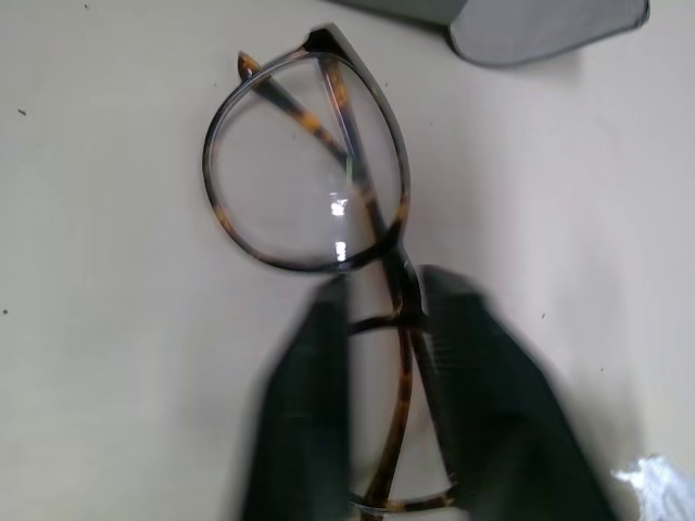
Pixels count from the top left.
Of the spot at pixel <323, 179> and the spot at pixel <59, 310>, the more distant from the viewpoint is the spot at pixel <323, 179>.
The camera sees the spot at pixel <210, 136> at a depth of 11.2 centimeters.
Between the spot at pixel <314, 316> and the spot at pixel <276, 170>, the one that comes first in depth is the spot at pixel <314, 316>.
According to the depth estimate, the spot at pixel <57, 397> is 9.1 centimeters from the camera.
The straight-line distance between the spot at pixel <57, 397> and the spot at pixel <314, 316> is 6.0 centimeters.
